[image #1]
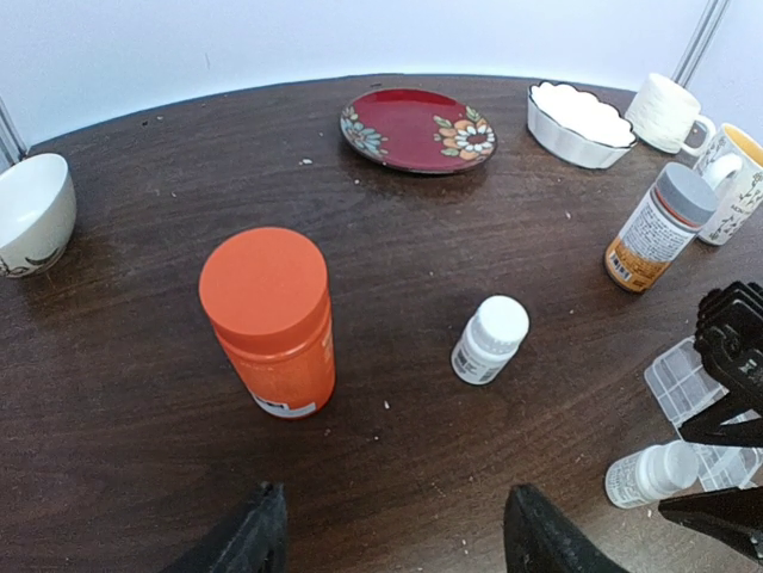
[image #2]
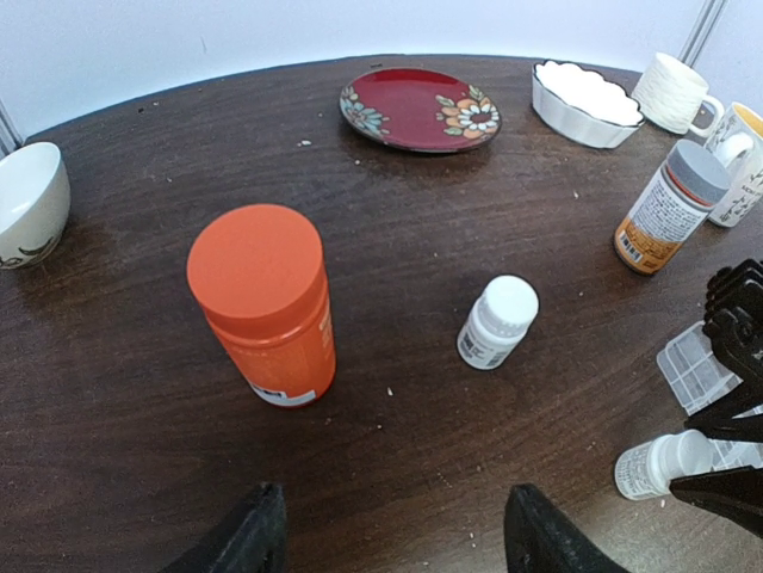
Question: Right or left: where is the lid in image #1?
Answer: Left

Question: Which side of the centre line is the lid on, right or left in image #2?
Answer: Left

